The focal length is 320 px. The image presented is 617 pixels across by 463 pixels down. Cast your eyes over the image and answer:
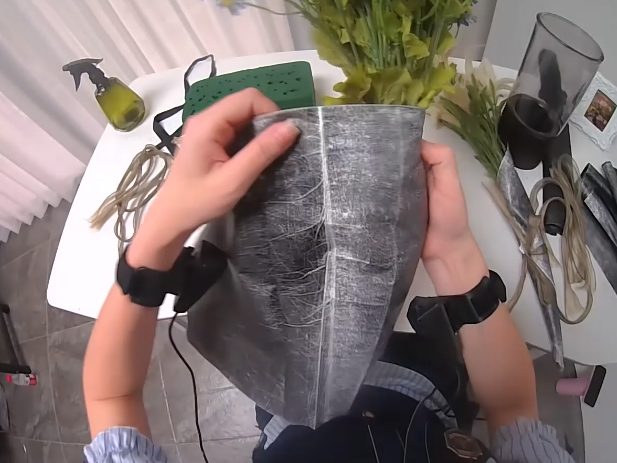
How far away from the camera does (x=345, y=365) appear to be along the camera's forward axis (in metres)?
0.249

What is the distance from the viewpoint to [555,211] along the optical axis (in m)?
0.378

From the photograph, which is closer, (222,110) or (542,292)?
(222,110)

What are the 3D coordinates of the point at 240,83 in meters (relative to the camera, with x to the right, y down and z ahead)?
(-0.116, -0.260, 0.511)

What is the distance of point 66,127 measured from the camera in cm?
104.5

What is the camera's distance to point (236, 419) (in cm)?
99.6

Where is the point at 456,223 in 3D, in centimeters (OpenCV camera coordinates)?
(11.5, -0.8, 23.4)

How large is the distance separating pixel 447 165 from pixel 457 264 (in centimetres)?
8.9

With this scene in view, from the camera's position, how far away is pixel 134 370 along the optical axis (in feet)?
0.792

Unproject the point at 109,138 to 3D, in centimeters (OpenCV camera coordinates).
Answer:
(-45.3, -22.6, 61.8)

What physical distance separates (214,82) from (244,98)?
0.406 m

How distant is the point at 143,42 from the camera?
3.208 ft

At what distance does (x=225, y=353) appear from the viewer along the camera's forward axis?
1.100 feet

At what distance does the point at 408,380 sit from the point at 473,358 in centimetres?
18.1

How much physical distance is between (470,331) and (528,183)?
0.305 meters

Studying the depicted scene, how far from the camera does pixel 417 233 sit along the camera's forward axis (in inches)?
9.22

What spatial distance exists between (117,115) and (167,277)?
1.810ft

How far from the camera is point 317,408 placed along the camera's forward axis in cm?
25.1

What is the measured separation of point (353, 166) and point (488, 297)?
180 millimetres
